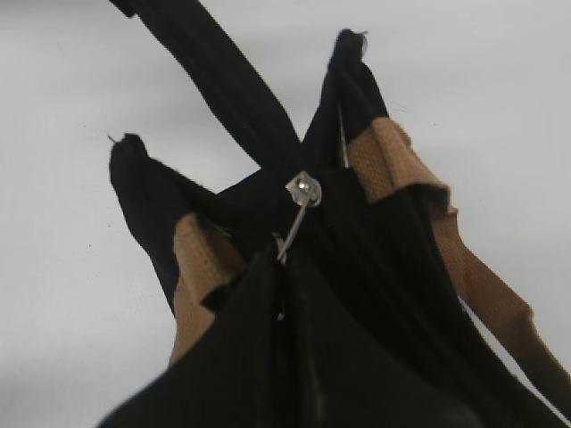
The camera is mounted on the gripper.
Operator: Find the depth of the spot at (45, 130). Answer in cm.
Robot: Looks like 34.7 centimetres.
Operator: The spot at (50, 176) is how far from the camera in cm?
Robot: The depth is 33.8 centimetres.
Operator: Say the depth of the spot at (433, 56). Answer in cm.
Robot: 37.8 centimetres, roughly.
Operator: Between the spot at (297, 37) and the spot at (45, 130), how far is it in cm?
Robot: About 21.8 centimetres, straight-line.
